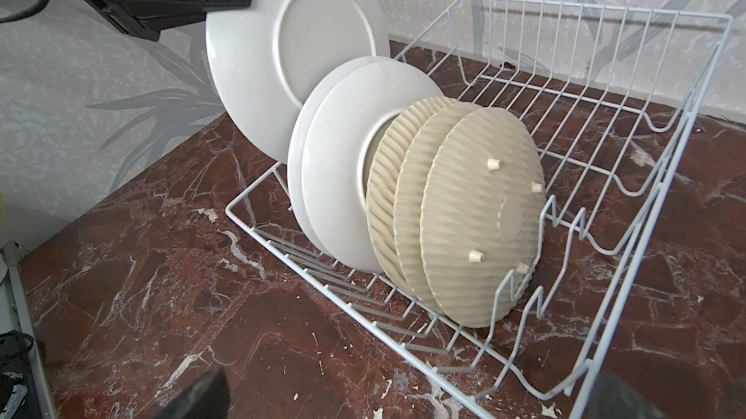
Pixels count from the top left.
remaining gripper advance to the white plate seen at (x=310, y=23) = 27.9 cm
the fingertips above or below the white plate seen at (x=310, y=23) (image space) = Below
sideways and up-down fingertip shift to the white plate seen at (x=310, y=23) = Left: 8.6 cm and up: 5.8 cm
